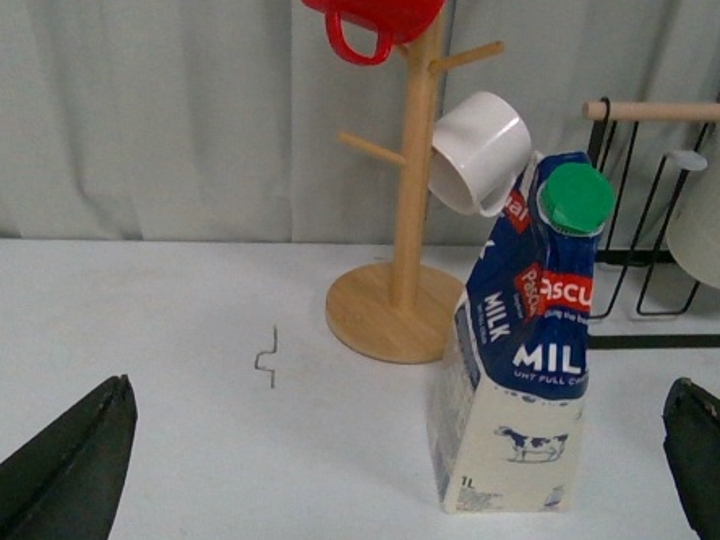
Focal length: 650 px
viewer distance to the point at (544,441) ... 13.0 in.
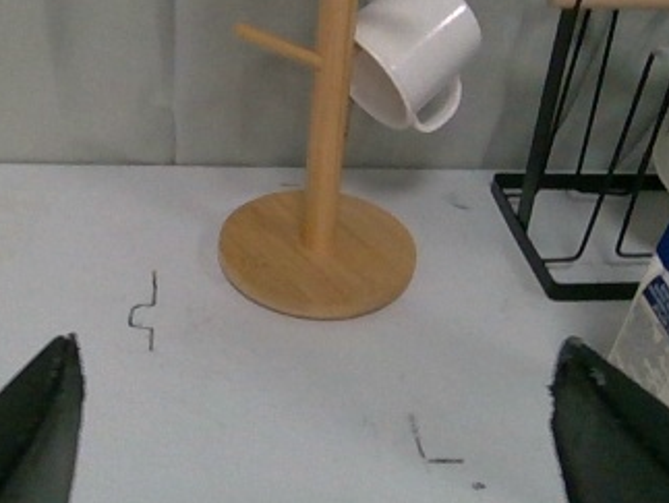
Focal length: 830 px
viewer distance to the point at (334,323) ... 19.4 in.
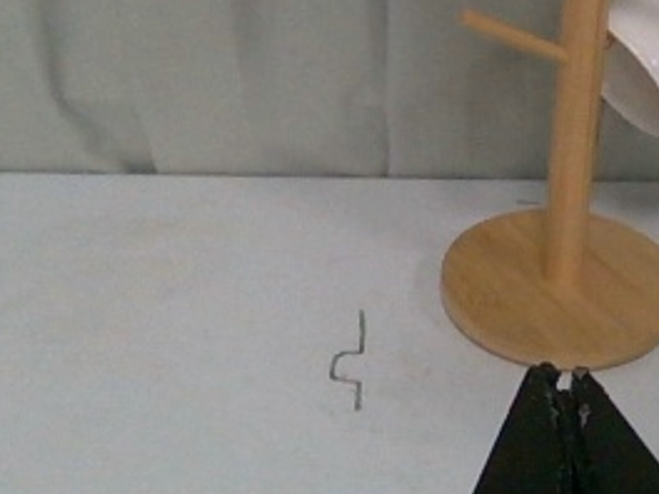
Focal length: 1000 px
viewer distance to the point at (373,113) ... 22.7 in.
